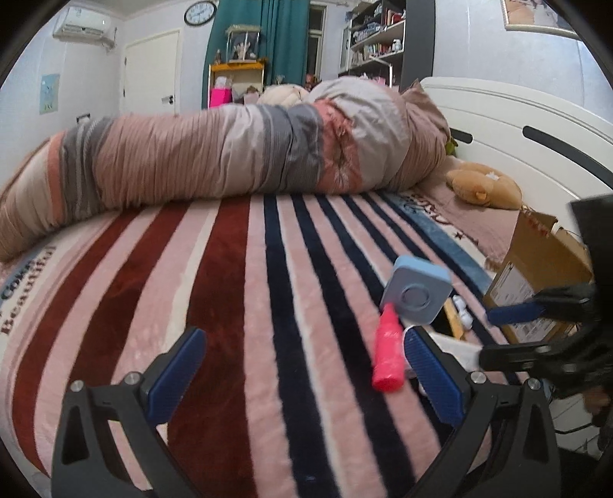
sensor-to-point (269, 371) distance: 21.4 centimeters.
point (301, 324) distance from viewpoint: 26.8 centimeters.
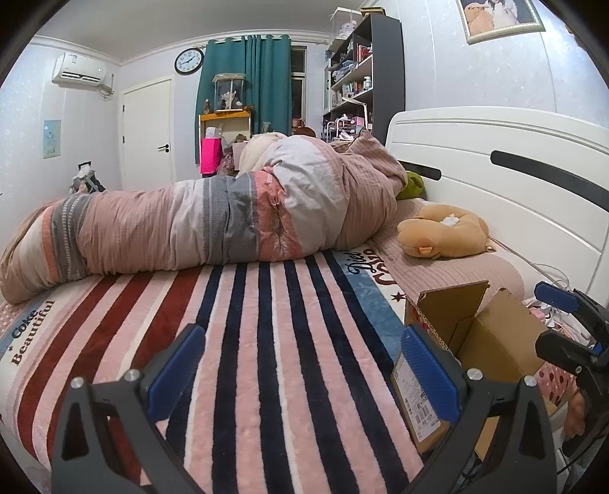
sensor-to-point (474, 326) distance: 29.0 centimeters.
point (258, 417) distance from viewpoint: 26.9 centimeters.
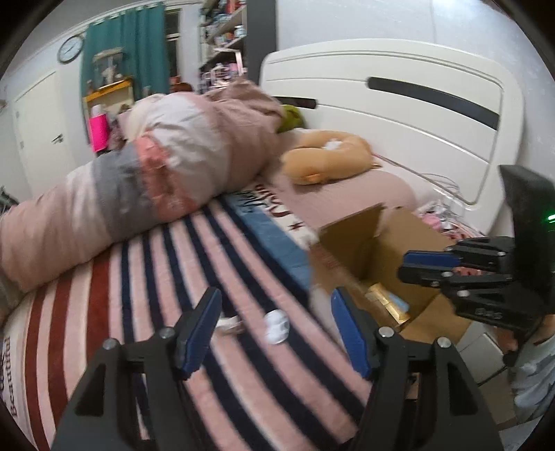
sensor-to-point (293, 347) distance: 30.6 centimeters.
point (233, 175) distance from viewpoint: 64.0 centimeters.
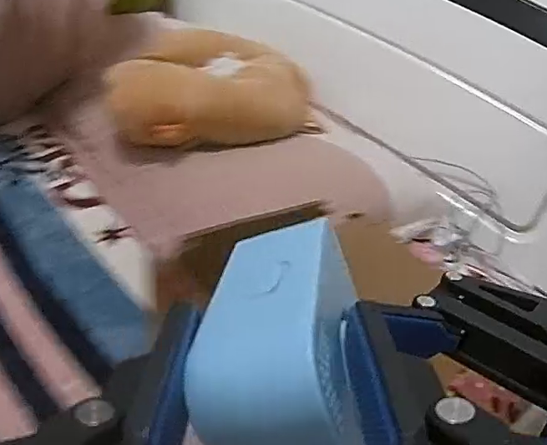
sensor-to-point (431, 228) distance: 70.0 centimeters.
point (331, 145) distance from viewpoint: 69.3 centimeters.
